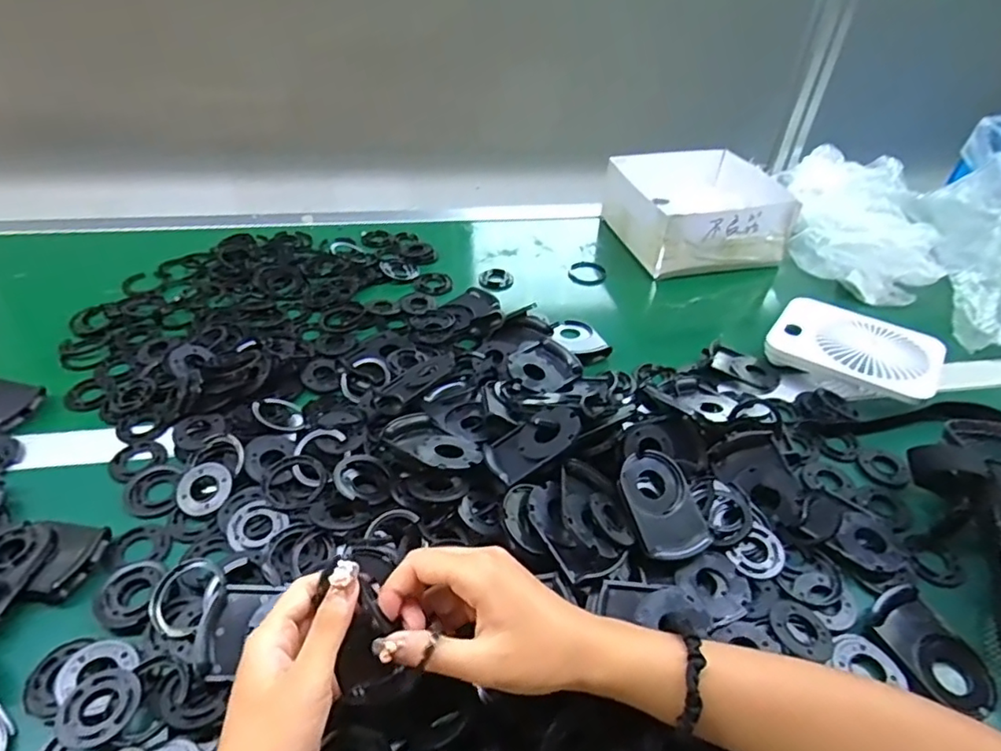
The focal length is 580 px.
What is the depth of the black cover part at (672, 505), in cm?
45.3
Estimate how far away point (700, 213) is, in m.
0.831
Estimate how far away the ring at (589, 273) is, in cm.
80.6
